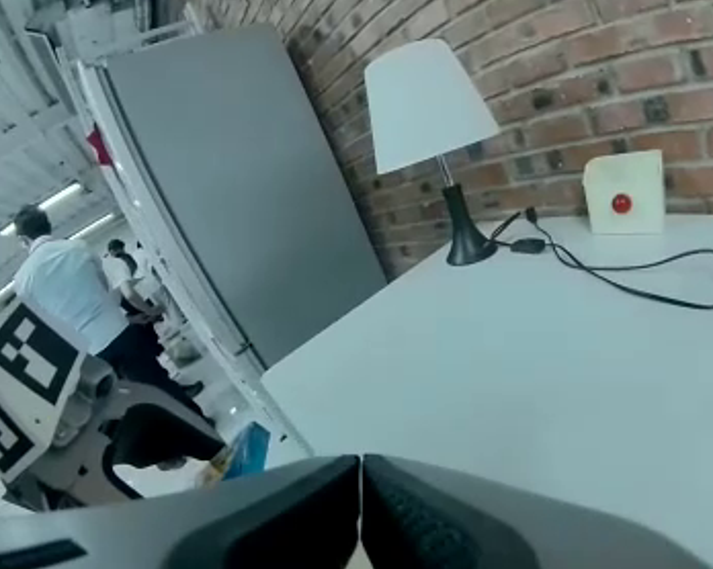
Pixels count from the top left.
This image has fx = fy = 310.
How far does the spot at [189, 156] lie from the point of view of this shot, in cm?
It's 69.4 centimeters away.
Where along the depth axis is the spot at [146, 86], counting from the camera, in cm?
61.4 centimeters or so.
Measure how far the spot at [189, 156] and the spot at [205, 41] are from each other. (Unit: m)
About 0.341 meters.
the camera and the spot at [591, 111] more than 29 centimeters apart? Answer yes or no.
yes
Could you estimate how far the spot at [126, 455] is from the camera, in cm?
Roughly 20.6 centimeters from the viewpoint.
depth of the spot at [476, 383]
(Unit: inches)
Its depth is about 10.8 inches.
